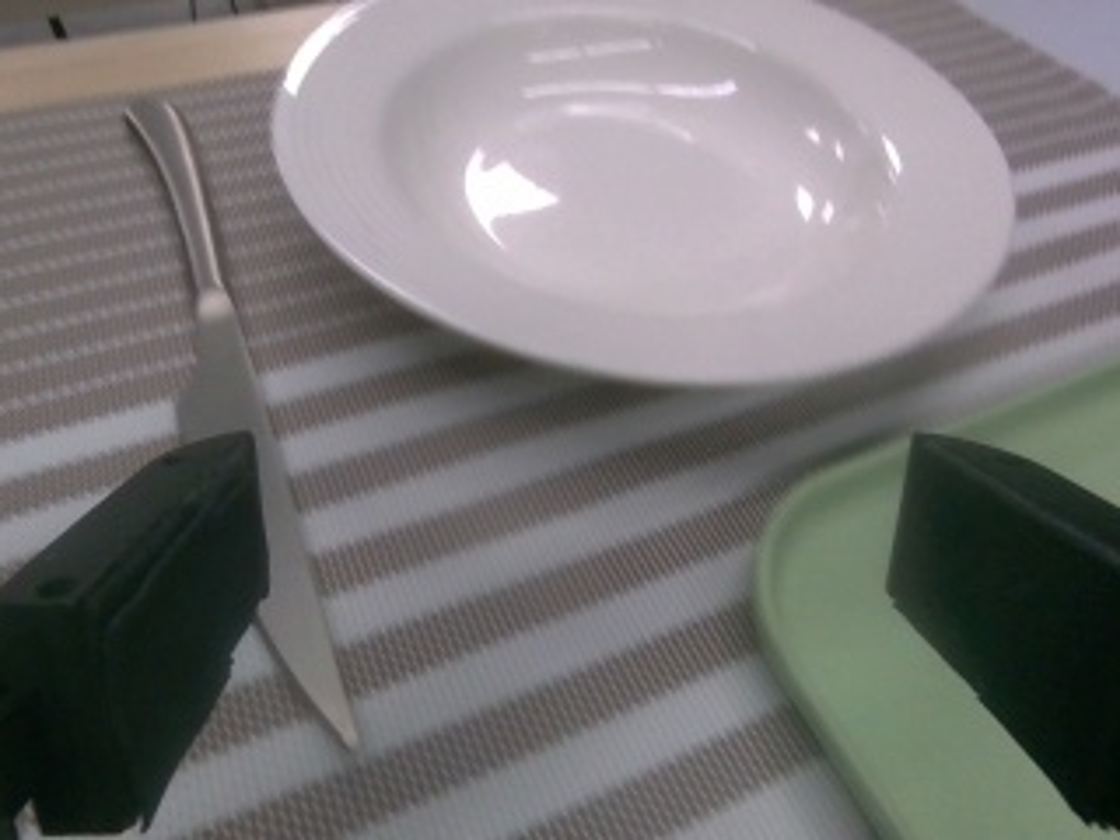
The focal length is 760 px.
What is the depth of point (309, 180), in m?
0.197
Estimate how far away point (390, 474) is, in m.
0.178
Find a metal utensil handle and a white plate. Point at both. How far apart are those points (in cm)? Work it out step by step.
Metal utensil handle: pixel (159, 124), depth ≈ 25.6 cm
White plate: pixel (673, 190), depth ≈ 24.4 cm
Offset across the image ≈ 17.3 cm
Depth offset = 25.6 − 24.4 = 1.2 cm
Total distance = √(offset across the image² + depth offset²) = √(17.3² + 1.2²) = 17.3 cm
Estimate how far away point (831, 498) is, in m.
0.176
